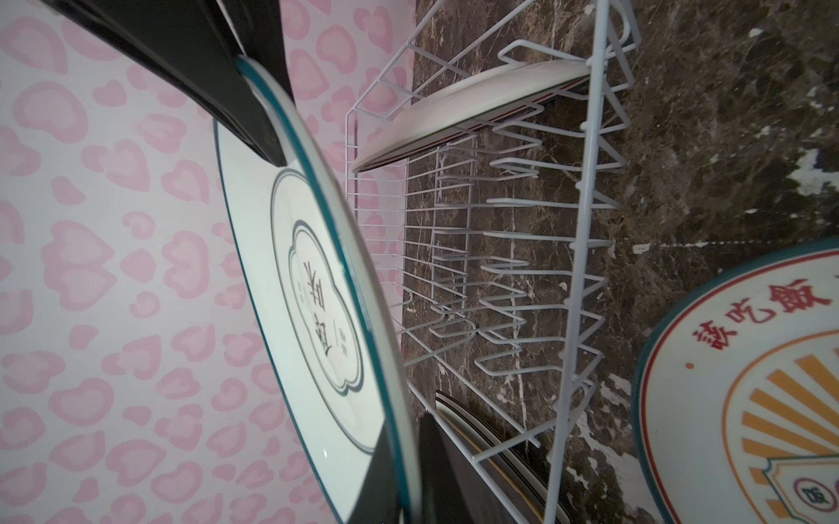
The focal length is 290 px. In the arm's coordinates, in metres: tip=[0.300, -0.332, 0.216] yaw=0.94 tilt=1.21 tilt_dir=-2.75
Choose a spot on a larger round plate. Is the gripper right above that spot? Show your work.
Larger round plate: pixel (735, 395)
Where the gripper would land: (695, 359)
Error right in the picture ~ 0.013 m
Error up in the picture ~ -0.016 m
Picture right, in the arm's axes = (cos(yaw), sin(yaw)) = (cos(0.94), sin(0.94)) = (0.590, 0.808)
Picture up, in the arm's axes = (-sin(yaw), cos(yaw)) = (-0.808, 0.590)
Move = error right * picture right + error up * picture up = 0.013 * (0.590, 0.808) + (-0.016) * (-0.808, 0.590) = (0.021, 0.001) m
Goal = tip + move = (0.300, -0.332) + (0.021, 0.001) = (0.321, -0.331) m
Distance to move = sqrt(0.021**2 + 0.001**2) = 0.021 m
Lined up (within 0.02 m)? 0.021 >= 0.02, so no
